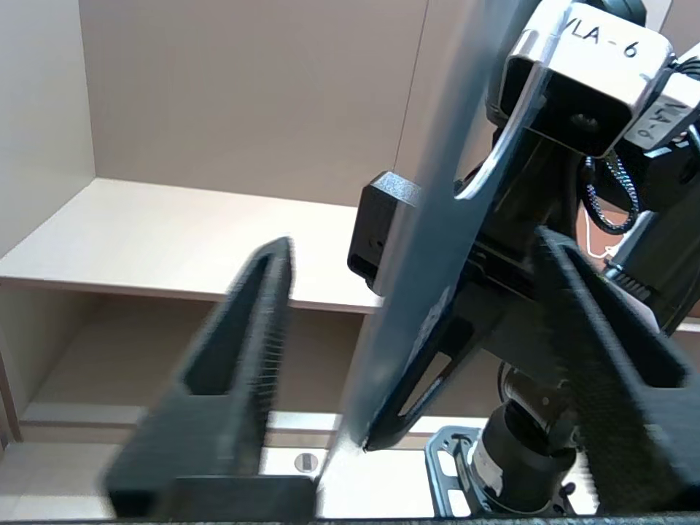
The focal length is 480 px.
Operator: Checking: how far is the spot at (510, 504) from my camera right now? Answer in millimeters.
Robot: 429 mm.
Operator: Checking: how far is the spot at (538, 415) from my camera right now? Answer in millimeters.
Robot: 382 mm.
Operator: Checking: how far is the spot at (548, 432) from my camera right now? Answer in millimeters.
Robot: 384 mm.
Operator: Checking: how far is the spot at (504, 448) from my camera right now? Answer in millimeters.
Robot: 421 mm.
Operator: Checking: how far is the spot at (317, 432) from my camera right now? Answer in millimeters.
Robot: 978 mm.
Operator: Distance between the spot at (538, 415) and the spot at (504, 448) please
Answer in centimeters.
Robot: 5.9 cm.
